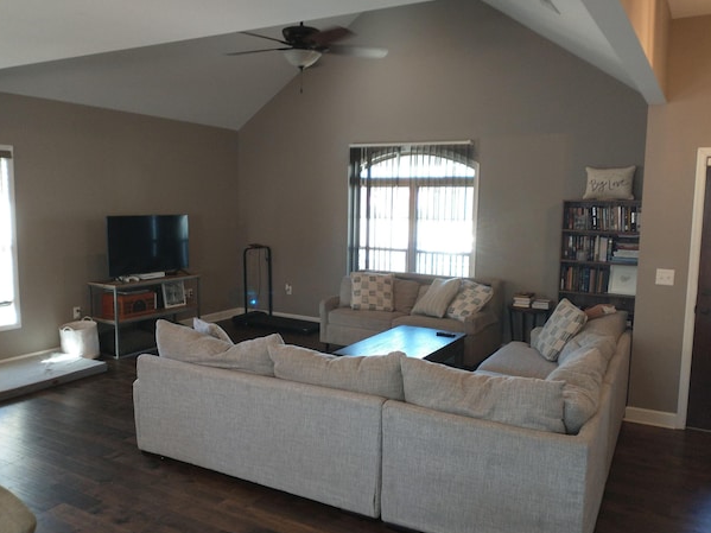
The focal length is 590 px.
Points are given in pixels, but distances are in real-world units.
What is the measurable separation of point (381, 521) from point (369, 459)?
370mm

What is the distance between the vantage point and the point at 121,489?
335 cm

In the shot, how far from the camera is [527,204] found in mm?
6337

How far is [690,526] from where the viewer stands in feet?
10.2

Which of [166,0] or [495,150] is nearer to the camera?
[166,0]

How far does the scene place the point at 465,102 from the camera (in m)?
6.58

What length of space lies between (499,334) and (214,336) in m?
3.66

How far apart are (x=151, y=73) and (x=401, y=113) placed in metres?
2.85

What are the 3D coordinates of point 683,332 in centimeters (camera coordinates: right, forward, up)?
(244, 438, -49)

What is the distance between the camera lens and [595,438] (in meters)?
2.63

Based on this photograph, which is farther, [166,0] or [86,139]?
[86,139]

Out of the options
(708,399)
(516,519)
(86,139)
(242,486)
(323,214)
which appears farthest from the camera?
(323,214)

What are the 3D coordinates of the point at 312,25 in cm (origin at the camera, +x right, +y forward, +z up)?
(-47, 642, 264)

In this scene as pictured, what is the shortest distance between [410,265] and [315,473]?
4264mm

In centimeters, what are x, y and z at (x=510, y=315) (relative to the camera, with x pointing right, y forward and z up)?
(168, 635, -53)

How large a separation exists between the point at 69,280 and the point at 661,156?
5.68 meters

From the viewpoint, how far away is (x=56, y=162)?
19.6ft

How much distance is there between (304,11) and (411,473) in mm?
2297

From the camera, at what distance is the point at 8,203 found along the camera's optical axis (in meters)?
5.59

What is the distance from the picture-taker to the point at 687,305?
4.34 m

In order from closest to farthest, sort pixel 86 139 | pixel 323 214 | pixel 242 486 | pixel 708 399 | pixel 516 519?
1. pixel 516 519
2. pixel 242 486
3. pixel 708 399
4. pixel 86 139
5. pixel 323 214

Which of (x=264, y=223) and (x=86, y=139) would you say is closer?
(x=86, y=139)

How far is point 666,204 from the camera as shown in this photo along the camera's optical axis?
4.32m
